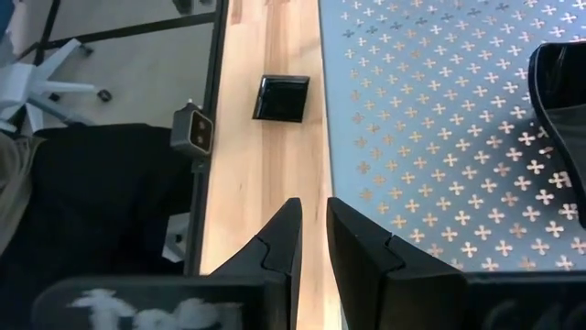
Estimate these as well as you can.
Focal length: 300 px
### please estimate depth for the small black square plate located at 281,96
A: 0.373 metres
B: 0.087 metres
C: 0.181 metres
A

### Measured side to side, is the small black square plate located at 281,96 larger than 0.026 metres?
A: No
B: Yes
B

